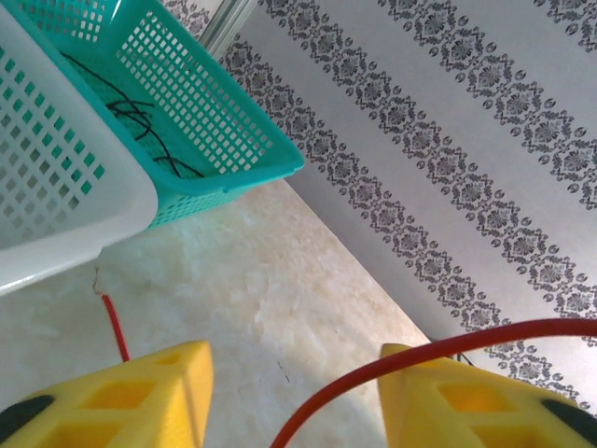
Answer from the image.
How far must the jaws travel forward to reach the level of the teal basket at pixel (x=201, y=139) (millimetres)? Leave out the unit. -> 417
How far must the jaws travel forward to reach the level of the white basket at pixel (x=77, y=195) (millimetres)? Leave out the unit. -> 144
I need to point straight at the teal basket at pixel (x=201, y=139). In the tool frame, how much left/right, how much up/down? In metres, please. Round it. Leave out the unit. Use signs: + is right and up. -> [-0.12, -0.04]
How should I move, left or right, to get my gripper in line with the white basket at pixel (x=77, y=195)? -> left
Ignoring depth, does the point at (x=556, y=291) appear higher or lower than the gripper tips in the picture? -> higher
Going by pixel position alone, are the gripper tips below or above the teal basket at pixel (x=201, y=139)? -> below
